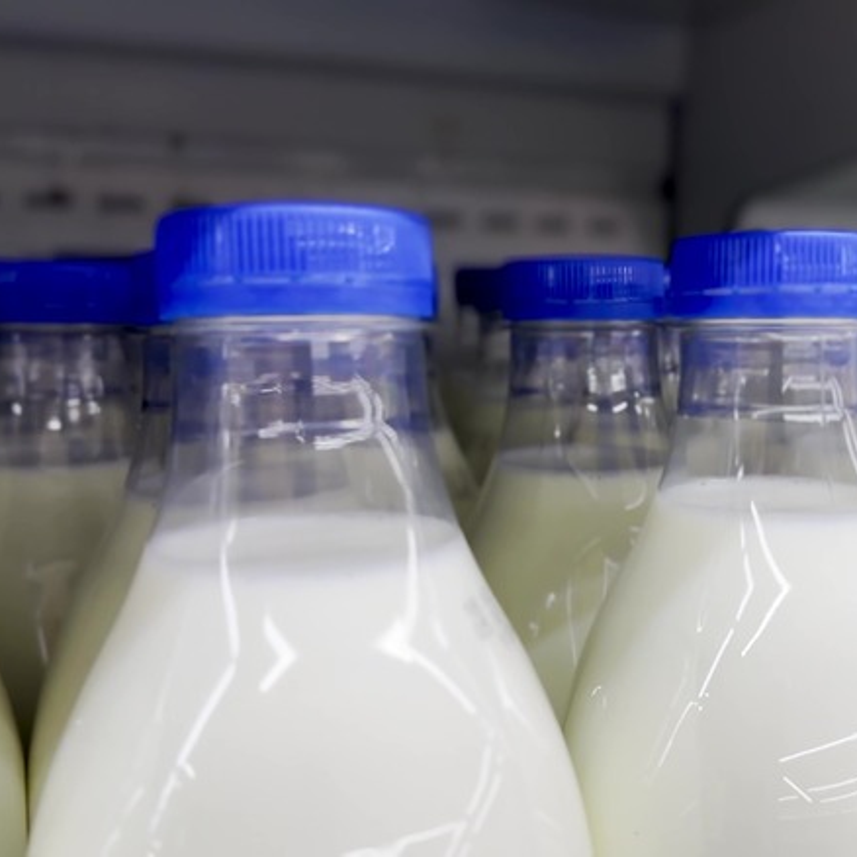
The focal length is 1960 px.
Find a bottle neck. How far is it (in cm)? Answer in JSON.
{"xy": [300, 419], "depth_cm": 31.1}
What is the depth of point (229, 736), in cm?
28.8
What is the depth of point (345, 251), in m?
0.28
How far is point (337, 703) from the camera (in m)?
0.29
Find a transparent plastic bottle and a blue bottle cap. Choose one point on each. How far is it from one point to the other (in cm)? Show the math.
Transparent plastic bottle: at (108, 566), depth: about 35.8 cm
Blue bottle cap: at (294, 261), depth: about 28.3 cm
Gap in the image plane: about 6.9 cm
Depth gap = 35.8 - 28.3 = 7.5 cm
Total distance = sqrt(gap in the image plane^2 + depth gap^2) = sqrt(6.9^2 + 7.5^2) = 10.2 cm
